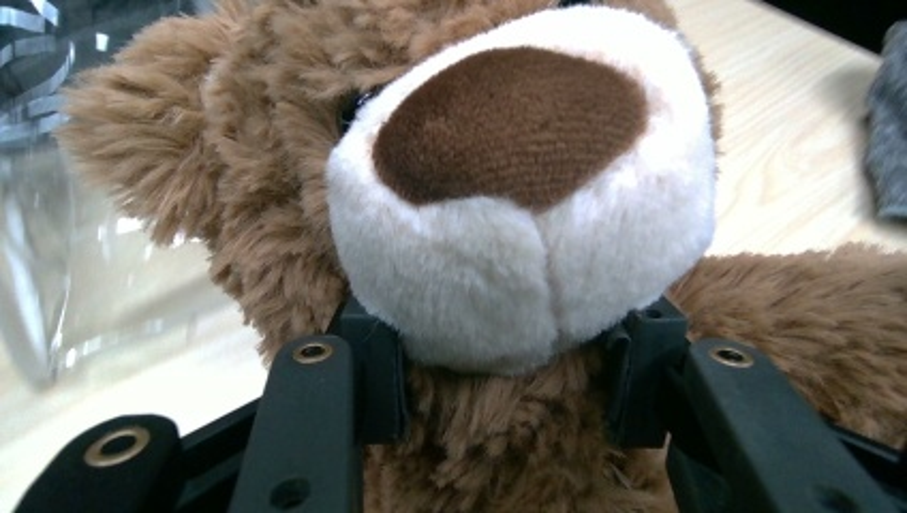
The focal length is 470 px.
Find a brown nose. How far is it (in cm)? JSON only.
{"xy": [525, 118], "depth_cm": 7.1}
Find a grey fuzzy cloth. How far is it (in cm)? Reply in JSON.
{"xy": [886, 157], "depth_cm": 38.7}
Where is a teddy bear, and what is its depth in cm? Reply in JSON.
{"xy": [428, 157], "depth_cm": 7.3}
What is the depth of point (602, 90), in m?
0.072
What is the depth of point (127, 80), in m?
0.105
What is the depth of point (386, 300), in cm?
8.1
